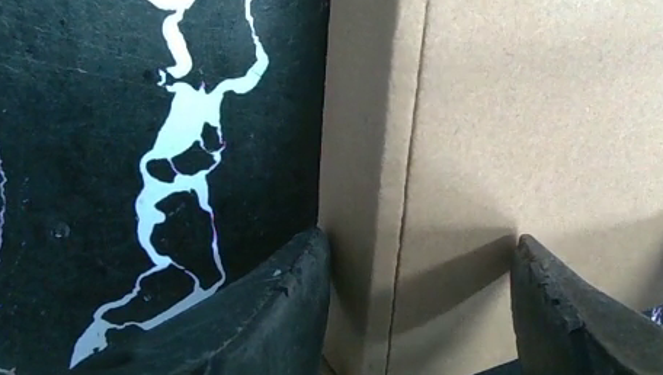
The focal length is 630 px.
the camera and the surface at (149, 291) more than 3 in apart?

Yes.

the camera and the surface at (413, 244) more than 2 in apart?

Yes.

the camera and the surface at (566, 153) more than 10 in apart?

No.

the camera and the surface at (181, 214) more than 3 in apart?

Yes.

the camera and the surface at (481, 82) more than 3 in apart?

Yes.

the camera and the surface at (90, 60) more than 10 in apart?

No.

